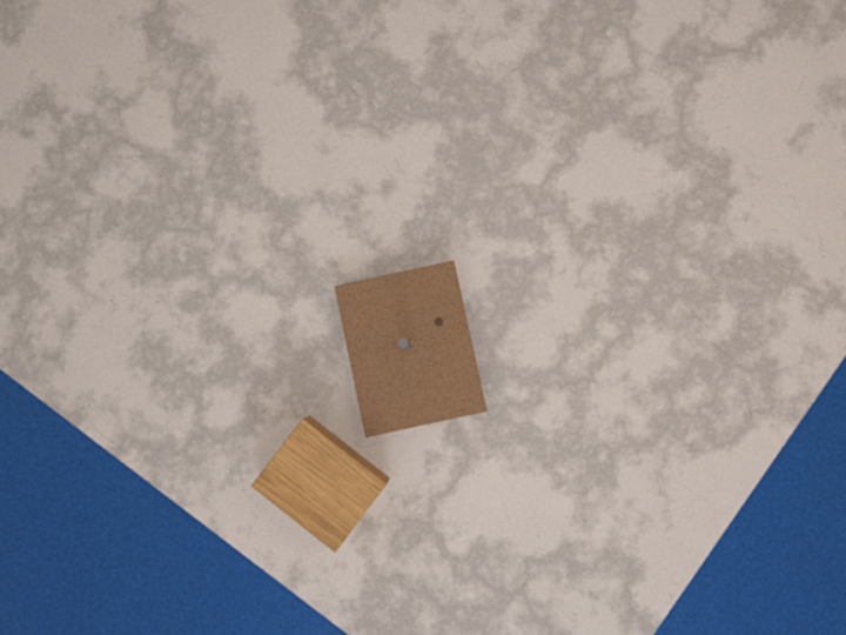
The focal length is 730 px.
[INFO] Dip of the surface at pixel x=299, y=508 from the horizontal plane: 0 degrees
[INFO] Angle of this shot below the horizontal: 85 degrees
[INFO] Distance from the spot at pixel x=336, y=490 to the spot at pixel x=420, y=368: 0.12 metres
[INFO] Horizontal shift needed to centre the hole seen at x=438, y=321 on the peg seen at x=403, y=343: 0.03 metres
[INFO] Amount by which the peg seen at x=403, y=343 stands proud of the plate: 0.06 metres
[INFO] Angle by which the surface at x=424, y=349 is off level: 0 degrees
